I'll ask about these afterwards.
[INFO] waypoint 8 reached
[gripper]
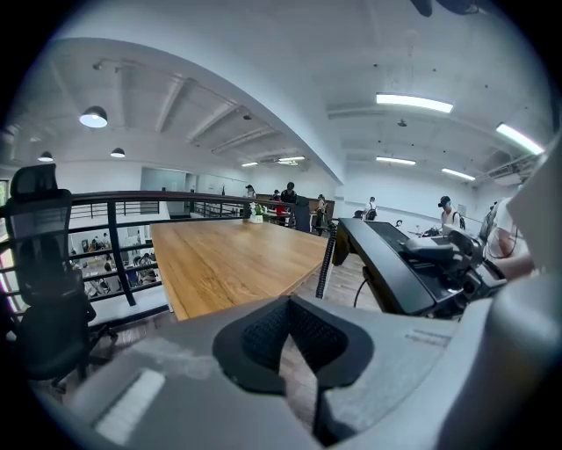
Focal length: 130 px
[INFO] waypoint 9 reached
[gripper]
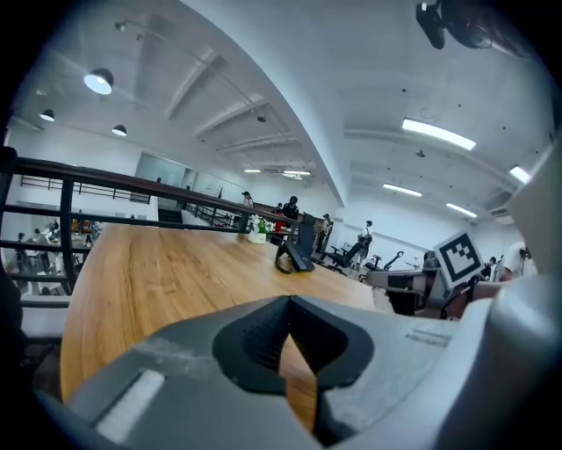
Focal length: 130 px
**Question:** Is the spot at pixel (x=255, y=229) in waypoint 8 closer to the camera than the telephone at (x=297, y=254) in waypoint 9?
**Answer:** No.

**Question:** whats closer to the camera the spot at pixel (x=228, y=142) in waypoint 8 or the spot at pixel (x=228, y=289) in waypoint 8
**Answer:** The spot at pixel (x=228, y=289) in waypoint 8.

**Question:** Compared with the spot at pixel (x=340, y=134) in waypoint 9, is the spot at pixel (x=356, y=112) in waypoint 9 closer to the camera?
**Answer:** Yes.

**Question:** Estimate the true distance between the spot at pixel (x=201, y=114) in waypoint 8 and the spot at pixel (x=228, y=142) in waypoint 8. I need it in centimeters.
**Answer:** Roughly 159.4cm.

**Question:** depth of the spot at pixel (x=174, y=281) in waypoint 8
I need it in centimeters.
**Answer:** Roughly 26.6cm.

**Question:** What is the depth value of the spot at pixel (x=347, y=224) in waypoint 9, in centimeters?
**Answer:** Roughly 478.2cm.

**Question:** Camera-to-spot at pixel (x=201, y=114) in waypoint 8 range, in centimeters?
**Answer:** Roughly 291.1cm.

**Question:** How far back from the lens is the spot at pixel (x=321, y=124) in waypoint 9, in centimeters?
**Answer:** Roughly 165.2cm.

